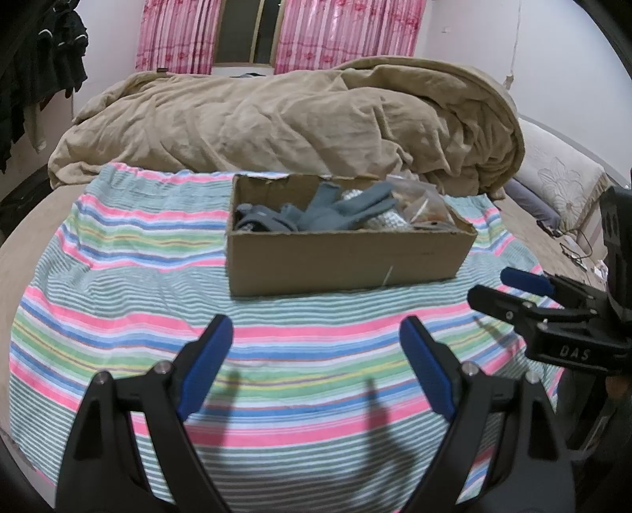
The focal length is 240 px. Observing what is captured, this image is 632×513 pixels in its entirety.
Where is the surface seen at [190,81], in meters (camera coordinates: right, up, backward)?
(-0.361, 0.509, -0.500)

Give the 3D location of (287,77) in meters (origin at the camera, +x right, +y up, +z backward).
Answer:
(-0.070, 0.469, -0.512)

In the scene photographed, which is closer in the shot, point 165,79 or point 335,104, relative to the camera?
point 335,104

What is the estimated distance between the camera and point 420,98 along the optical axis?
416mm

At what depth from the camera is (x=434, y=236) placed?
20.1 centimetres

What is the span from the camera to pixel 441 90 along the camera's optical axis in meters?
0.374

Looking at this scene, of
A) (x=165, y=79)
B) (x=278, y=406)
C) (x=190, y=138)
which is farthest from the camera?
(x=165, y=79)

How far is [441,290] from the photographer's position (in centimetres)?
24.2

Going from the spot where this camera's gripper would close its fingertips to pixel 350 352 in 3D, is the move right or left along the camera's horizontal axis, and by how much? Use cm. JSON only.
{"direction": "right", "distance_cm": 2.9}

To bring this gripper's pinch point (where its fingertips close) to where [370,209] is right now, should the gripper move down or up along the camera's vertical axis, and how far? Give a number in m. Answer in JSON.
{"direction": "up", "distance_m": 0.081}

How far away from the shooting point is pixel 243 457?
0.329 feet

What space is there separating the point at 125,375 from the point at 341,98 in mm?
510

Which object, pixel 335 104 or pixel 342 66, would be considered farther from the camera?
pixel 342 66

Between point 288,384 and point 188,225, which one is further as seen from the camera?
point 188,225

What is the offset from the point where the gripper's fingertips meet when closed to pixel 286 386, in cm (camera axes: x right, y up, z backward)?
(-1.8, -5.3, -1.4)

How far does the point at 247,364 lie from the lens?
151 millimetres

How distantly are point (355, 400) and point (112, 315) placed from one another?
213 millimetres

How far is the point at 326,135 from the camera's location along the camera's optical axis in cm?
38.2

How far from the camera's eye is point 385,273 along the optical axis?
21.9cm

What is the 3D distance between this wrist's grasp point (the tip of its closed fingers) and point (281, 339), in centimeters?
5.5

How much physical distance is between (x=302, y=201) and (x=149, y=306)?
20.1cm

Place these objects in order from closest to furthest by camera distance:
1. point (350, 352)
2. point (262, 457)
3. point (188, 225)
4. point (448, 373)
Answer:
1. point (448, 373)
2. point (262, 457)
3. point (350, 352)
4. point (188, 225)

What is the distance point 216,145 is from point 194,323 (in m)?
0.335

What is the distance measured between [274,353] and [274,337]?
0.044 ft

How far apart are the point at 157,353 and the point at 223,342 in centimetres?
8.0

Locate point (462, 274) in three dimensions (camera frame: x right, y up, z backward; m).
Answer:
(0.194, -0.024, -0.273)

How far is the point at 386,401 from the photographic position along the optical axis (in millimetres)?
141
